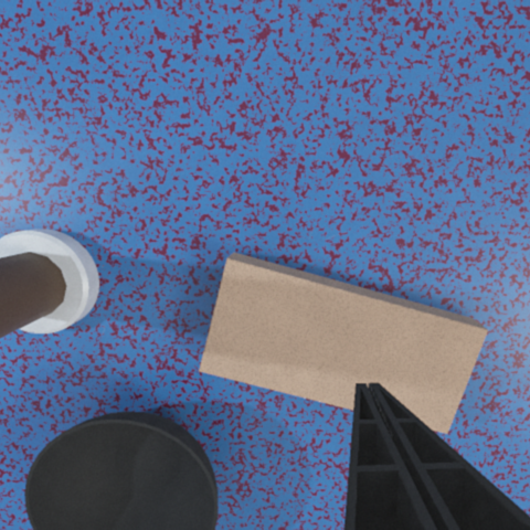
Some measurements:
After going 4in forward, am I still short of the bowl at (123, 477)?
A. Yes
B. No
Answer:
A
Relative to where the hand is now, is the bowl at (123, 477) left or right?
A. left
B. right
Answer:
A
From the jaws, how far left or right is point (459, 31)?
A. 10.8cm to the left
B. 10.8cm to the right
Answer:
B
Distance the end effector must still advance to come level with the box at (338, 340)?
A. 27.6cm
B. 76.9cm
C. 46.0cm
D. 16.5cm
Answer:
D
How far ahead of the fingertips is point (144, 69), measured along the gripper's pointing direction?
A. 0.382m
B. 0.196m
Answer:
B
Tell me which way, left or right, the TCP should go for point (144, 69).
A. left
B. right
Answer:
A
